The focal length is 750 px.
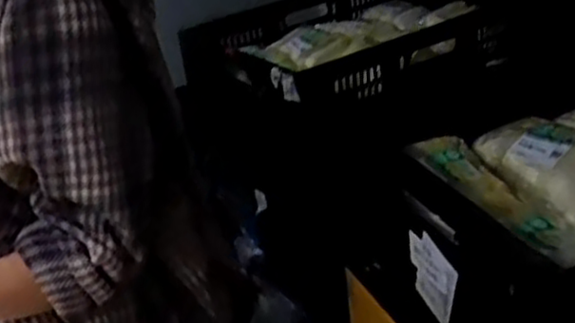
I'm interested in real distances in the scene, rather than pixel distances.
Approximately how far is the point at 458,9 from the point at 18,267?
0.831 meters

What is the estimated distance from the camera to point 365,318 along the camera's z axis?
87.5 centimetres

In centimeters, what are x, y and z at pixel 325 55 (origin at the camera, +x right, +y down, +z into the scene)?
(6.5, -18.2, 127.7)

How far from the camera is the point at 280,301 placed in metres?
1.347

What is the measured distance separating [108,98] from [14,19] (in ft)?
0.316

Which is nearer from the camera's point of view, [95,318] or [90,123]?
[90,123]

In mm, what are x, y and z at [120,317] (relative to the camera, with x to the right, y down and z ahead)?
(-165, 154, 740)

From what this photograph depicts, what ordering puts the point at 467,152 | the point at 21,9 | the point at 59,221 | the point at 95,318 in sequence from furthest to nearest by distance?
the point at 467,152 > the point at 95,318 > the point at 59,221 > the point at 21,9

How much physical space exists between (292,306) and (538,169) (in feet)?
2.158

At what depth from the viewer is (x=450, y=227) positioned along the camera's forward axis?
2.143 ft

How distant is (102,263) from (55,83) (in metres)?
0.159

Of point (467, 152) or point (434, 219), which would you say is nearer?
point (434, 219)

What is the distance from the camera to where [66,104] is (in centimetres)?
59.8

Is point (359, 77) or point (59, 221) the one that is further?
point (359, 77)

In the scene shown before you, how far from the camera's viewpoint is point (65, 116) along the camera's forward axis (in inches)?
23.58

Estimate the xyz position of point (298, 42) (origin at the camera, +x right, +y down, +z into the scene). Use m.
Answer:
(0.020, -0.209, 1.304)

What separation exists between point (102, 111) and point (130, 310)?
0.222m

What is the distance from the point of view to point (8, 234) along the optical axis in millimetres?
666

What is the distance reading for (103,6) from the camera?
0.621 metres

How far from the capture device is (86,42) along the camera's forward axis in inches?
23.66

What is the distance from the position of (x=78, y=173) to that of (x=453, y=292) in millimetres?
351

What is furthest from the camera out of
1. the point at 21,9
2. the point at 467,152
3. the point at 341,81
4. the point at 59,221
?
the point at 341,81

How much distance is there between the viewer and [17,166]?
0.625 metres
